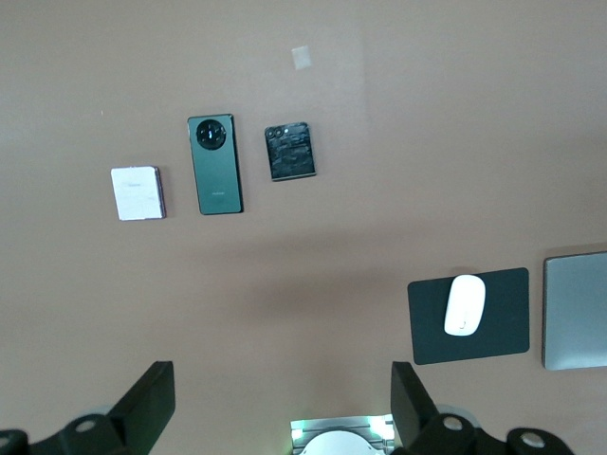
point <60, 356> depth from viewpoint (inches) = 27
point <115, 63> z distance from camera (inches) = 22
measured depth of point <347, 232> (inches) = 24
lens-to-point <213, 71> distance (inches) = 22
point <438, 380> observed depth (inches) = 27
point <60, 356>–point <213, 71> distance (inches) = 23
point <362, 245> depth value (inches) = 24
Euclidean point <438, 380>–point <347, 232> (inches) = 13
